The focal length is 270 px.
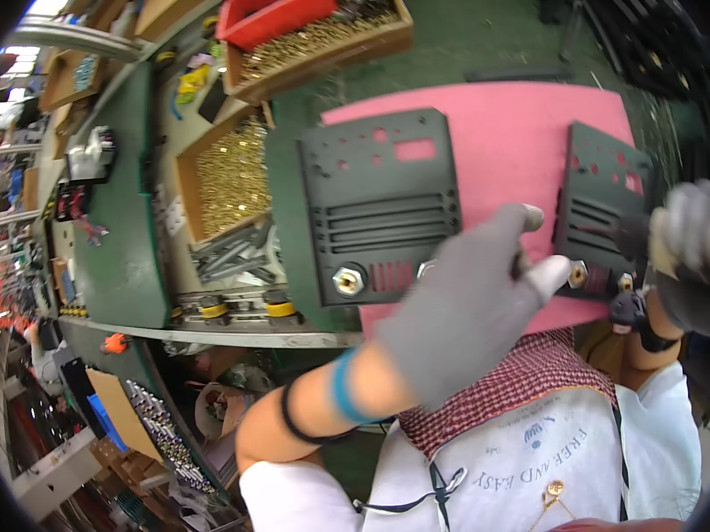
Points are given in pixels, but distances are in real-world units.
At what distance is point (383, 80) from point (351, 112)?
5.3 cm

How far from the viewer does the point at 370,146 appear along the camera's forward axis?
250 millimetres

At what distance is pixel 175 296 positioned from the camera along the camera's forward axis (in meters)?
0.44

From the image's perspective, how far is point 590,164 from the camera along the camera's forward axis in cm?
18.9

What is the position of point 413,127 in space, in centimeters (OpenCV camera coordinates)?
(5.6, -13.4, 23.5)

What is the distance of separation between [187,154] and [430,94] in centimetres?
38.5

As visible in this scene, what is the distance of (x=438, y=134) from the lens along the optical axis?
9.13 inches

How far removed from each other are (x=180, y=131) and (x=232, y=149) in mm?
182

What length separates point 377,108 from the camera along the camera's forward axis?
25.1cm

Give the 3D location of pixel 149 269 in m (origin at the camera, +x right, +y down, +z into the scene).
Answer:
(-0.375, 0.007, 0.393)

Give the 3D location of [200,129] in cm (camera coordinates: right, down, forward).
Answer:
(-28.5, -25.1, 39.8)

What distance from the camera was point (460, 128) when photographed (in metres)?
0.23

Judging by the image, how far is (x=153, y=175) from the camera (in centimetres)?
45.5

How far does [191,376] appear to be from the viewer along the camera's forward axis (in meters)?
0.86

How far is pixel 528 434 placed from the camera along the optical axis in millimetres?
159

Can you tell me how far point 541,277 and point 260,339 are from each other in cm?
34.6

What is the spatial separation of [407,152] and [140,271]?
0.51 m
